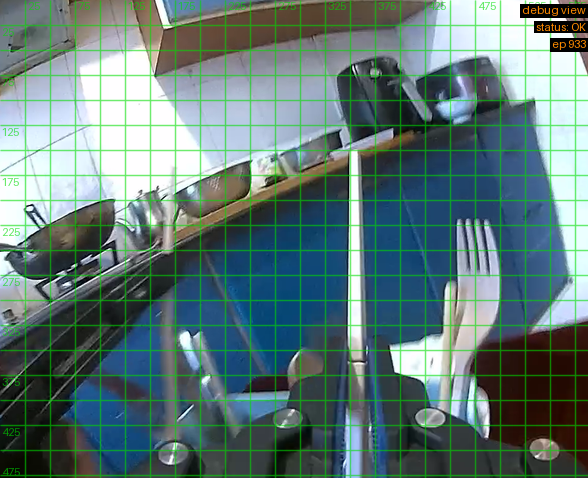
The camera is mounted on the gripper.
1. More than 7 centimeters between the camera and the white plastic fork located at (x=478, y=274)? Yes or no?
Yes
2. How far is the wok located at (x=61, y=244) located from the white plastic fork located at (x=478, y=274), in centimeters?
80.2
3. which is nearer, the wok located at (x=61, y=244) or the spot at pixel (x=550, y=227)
wok located at (x=61, y=244)
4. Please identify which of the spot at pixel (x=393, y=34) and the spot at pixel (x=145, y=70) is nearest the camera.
spot at pixel (x=145, y=70)
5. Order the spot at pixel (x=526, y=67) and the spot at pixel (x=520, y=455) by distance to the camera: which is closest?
spot at pixel (x=520, y=455)
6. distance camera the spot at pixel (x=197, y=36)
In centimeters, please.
96.9
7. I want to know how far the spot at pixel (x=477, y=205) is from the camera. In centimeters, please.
98.8
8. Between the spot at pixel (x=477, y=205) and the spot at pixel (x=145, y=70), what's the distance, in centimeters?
114.8
